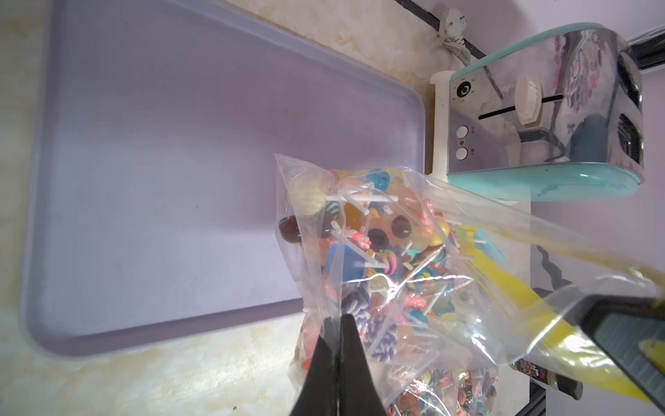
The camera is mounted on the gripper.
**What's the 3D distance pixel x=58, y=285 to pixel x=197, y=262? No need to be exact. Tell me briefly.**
approx 8 cm

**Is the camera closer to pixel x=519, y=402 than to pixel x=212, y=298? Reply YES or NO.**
NO.

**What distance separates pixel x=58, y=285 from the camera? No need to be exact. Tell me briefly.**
Maybe 16 cm.

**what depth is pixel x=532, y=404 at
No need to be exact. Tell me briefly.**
The camera is 53 cm from pixel x=532, y=404.

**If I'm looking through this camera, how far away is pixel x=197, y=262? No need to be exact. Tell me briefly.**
The depth is 20 cm.

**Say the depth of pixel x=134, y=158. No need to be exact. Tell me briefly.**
Roughly 18 cm.

